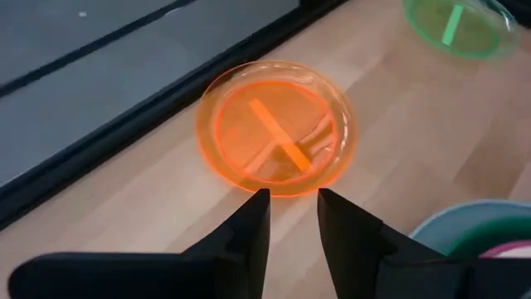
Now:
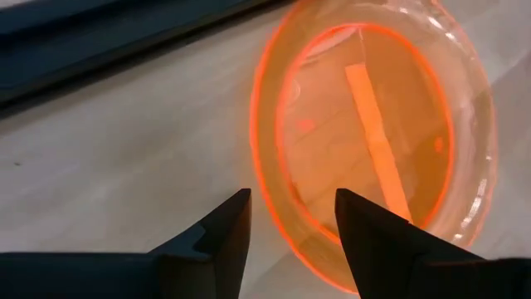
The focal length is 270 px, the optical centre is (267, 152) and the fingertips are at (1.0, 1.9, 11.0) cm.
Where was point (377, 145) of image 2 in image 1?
[276, 132]
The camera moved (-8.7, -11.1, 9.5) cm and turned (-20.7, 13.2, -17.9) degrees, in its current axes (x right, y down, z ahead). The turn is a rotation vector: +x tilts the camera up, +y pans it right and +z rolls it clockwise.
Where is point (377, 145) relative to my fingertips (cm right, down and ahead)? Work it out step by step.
In image 1: (276, 132)
Lens distortion: small
Without the rotation = (276, 132) rotated by (20.7, -13.2, 17.9) degrees = (234, 20)
Shift in x = 234 - 377 = -143 px
Pixels from centre = 234 - 267 = -33 px
Depth = (focal length * move right - pixels from centre * move ahead) / shift = (270 * (-8.7) - (-33) * 9.5) / (-143) = (-2349 - (-313.5)) / (-143) = -2035.5 / (-143) = 14.2 cm
Right of the camera = (x - centre x) * depth / focal length = (377 - 267) * 14.2 / 270 = 5.8 cm
Down from the camera = (y - centre y) * depth / focal length = (145 - 152) * 14.2 / 270 = -0.4 cm
Offset = (right, down, depth) - fingertips = (5.8, -0.4, 14.2) - (1.0, 1.9, 11.0) = (4.8, -2.3, 3.2) cm
Between the fingers? no
